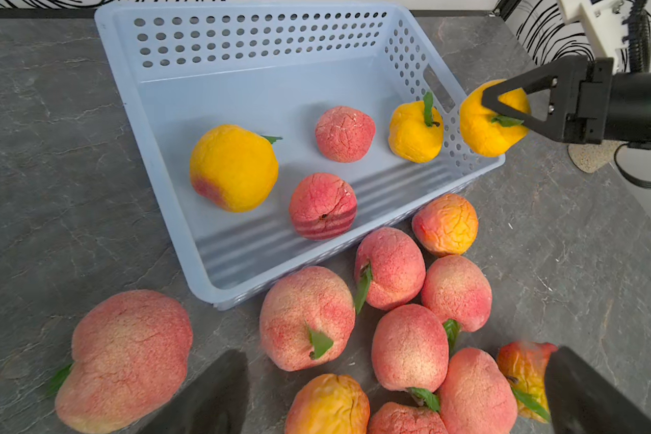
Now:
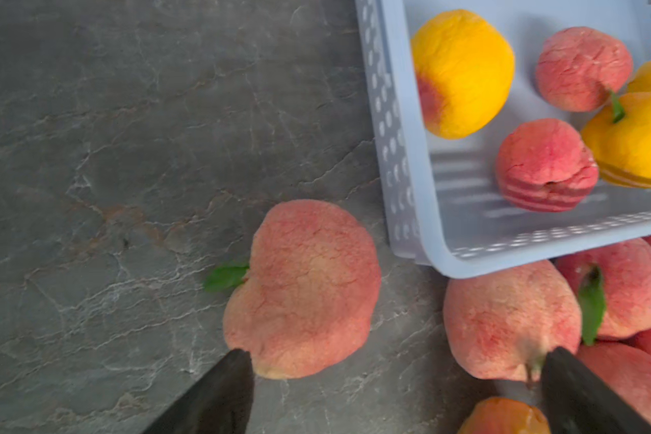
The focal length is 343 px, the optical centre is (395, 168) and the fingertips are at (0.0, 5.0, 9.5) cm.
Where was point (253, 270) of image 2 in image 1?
[74, 358]
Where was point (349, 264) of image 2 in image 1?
[150, 324]
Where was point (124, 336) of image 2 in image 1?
out of view
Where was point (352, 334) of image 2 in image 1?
[165, 372]
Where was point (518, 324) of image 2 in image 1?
[291, 317]
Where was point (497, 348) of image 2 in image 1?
[284, 339]
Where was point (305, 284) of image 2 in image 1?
[112, 349]
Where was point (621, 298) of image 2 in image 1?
[382, 274]
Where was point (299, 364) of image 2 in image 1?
[122, 407]
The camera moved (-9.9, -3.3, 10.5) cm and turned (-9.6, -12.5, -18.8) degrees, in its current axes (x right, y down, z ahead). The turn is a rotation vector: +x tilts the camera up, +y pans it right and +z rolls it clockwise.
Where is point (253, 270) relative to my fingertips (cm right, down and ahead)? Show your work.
Same point in image 1: (74, 358)
Lens distortion: small, but non-square pixels can throw off triangulation
Depth by eye ~ 14.8 cm
Right of the camera ~ -6.1 cm
Down from the camera ~ 4.1 cm
Offset = (right, down, depth) - fingertips = (-6.1, 4.1, 14.8) - (0.0, 5.0, 9.5) = (-6.1, -0.9, 5.3) cm
Would closing now pinch that exact spot? no
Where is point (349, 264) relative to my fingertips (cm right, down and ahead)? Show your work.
Same point in image 1: (150, 324)
Lens distortion: small
With the camera's turn undone = (150, 324) rotated by (9.6, 12.5, 18.8) degrees = (234, 185)
Shift in x = 234 - 349 = -115 px
Pixels from centre = 234 - 395 = -161 px
Depth = (focal length * move right - pixels from centre * move ahead) / shift = (343 * (-9.9) - (-161) * 10.5) / (-115) = (-3395.7 - (-1690.5)) / (-115) = -1705.2 / (-115) = 14.8 cm
Right of the camera ~ -2.0 cm
Down from the camera ~ 3.9 cm
Offset = (right, down, depth) - fingertips = (-2.0, 3.9, 14.8) - (0.0, 5.0, 9.5) = (-2.0, -1.1, 5.3) cm
Would closing now pinch that exact spot? no
